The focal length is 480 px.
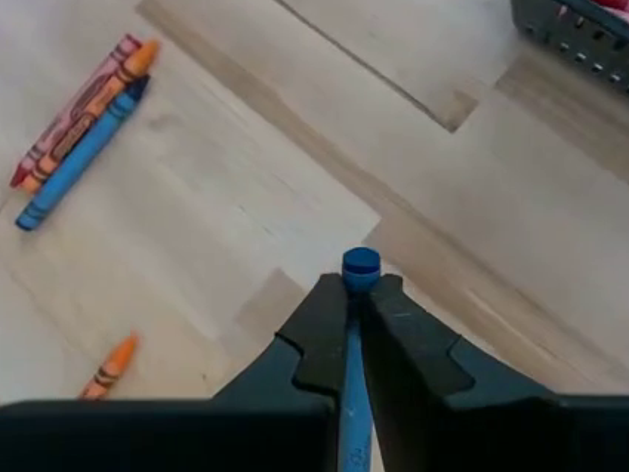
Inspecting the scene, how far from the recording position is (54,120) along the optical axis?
22.3 cm

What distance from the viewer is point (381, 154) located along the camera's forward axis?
19.6 centimetres

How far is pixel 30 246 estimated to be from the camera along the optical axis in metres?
0.23

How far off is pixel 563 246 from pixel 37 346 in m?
0.23

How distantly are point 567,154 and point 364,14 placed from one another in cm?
10.1

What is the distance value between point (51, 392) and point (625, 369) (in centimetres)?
23.6

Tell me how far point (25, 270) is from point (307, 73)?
15.9cm

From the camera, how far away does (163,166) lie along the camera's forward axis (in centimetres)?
21.6

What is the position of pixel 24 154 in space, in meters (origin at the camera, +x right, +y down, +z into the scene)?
(-0.140, -0.039, 0.231)

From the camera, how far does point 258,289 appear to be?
0.20 meters

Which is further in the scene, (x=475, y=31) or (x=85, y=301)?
(x=85, y=301)

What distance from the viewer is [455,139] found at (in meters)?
0.19

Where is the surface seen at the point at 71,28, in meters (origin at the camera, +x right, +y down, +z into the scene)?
(-0.119, -0.102, 0.231)

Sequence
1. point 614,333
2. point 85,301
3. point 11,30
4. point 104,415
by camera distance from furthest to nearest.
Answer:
point 11,30
point 85,301
point 614,333
point 104,415

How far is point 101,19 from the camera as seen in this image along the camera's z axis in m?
0.23

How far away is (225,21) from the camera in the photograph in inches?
8.47

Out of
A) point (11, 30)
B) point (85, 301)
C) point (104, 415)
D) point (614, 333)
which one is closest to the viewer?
point (104, 415)

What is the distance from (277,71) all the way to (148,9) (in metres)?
0.07

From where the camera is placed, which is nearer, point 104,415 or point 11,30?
point 104,415

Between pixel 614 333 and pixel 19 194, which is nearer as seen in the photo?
pixel 614 333

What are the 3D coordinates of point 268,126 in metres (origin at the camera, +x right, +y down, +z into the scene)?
(-0.020, -0.047, 0.207)

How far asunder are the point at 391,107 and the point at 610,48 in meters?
0.08

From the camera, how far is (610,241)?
177mm
